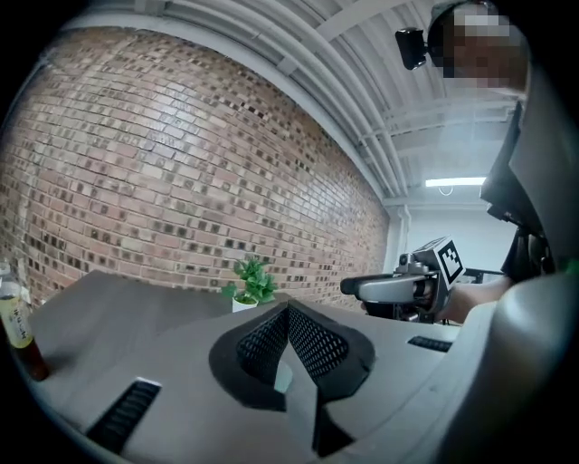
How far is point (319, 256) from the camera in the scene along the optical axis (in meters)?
1.24

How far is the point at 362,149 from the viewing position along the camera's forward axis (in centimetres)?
186.3

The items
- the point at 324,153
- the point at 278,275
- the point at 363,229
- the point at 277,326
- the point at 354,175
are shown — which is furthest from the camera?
the point at 363,229

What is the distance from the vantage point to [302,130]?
40.95 inches

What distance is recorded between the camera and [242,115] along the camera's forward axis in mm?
711

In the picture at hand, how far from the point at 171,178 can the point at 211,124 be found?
1.275 feet

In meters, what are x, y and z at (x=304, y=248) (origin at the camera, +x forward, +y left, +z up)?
(1.108, -0.126, -0.151)

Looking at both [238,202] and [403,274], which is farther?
[238,202]

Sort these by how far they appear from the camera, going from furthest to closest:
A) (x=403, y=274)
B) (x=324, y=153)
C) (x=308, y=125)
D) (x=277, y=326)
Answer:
1. (x=324, y=153)
2. (x=308, y=125)
3. (x=403, y=274)
4. (x=277, y=326)

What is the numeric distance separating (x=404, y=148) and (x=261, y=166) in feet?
6.47

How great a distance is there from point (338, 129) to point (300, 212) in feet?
4.14

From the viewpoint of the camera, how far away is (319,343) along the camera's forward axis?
0.202 feet

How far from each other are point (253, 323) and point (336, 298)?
174.8 cm

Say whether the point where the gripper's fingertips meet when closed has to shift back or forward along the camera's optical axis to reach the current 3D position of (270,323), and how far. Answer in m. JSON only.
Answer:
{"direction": "back", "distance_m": 0.034}

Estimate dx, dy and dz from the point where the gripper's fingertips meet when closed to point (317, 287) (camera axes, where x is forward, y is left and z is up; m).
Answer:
(1.137, -0.262, -0.501)

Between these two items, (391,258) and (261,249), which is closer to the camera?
(261,249)

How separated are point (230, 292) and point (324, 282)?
1042mm

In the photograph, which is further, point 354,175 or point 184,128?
point 354,175

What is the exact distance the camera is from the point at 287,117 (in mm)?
933

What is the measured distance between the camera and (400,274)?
0.19 metres

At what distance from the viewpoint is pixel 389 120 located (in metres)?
1.09

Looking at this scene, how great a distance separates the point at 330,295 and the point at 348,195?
1.20 meters

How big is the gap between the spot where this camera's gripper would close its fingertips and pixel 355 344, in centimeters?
6.9

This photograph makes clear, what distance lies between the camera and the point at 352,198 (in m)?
1.60

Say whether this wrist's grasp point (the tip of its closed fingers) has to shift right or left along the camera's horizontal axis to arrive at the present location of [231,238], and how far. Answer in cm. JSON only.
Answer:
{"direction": "left", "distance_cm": 33.9}

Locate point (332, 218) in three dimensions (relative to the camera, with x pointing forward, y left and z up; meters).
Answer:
(1.337, -0.437, 0.117)

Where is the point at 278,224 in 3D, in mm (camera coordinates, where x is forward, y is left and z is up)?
(939, 76, 43)
